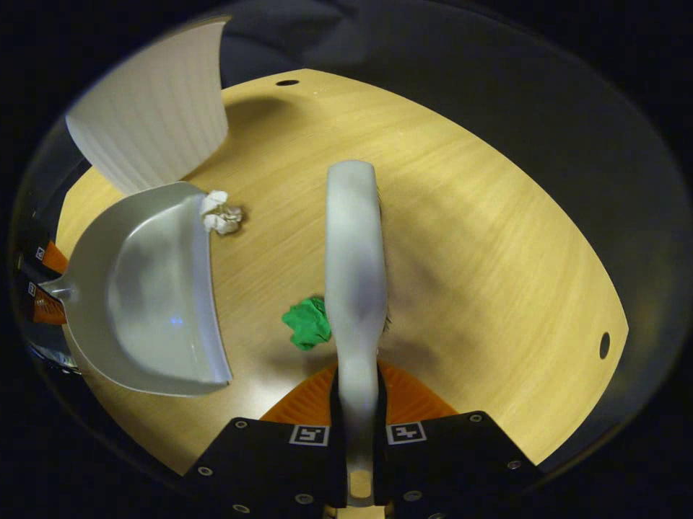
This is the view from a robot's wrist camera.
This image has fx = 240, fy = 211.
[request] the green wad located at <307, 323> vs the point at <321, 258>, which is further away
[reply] point at <321, 258>
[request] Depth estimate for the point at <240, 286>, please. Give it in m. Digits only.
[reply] 0.170
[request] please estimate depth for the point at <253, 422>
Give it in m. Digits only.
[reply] 0.066
